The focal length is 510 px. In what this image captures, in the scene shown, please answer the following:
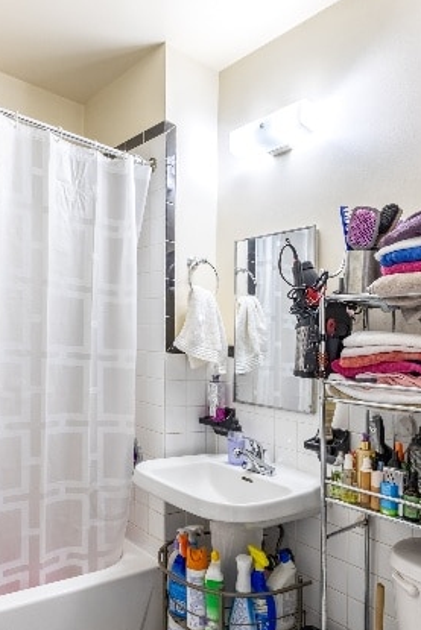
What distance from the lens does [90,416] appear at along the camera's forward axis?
200 cm

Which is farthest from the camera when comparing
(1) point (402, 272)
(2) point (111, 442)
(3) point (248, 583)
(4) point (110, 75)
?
(4) point (110, 75)

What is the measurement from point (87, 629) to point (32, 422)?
839 mm

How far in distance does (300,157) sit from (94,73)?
1.08m

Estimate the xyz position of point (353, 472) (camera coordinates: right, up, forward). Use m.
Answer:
(0.42, -0.46, 1.46)

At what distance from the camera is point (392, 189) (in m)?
1.74

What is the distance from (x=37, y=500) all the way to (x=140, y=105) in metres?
1.71

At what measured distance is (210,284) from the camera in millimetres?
2297

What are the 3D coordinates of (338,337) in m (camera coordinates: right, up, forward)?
(0.38, -0.08, 1.60)

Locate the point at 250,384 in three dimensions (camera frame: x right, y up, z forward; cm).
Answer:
(16, -30, 211)

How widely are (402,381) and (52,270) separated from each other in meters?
1.29

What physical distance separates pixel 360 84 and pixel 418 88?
220 millimetres

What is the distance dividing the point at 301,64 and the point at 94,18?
0.77m

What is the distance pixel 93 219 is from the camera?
6.94ft

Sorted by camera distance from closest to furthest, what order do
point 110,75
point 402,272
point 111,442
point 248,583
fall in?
point 402,272, point 248,583, point 111,442, point 110,75

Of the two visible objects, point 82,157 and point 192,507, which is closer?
point 192,507

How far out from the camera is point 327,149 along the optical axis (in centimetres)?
195

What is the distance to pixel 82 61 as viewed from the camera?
7.93 ft

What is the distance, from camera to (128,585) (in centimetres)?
191

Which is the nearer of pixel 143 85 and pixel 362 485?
pixel 362 485

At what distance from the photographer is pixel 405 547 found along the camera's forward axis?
134 centimetres

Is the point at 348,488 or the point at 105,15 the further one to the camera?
the point at 105,15

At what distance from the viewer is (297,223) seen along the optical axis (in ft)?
6.63
